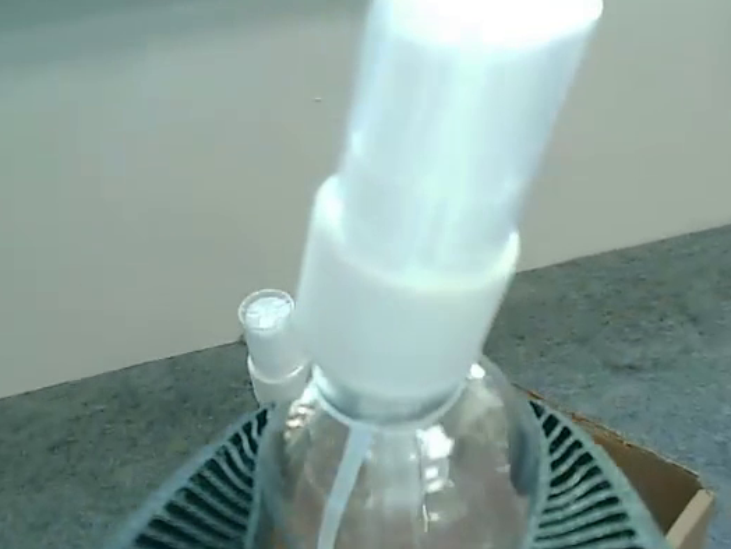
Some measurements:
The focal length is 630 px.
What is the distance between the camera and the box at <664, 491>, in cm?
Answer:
~24.8 cm
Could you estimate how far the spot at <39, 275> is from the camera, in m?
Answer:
~0.395 m
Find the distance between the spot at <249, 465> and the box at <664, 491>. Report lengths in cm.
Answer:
~21.2 cm
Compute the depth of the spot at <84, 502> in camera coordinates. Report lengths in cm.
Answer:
~33.2 cm
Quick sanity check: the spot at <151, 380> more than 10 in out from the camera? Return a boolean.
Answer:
true
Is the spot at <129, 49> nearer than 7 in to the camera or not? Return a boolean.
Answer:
false
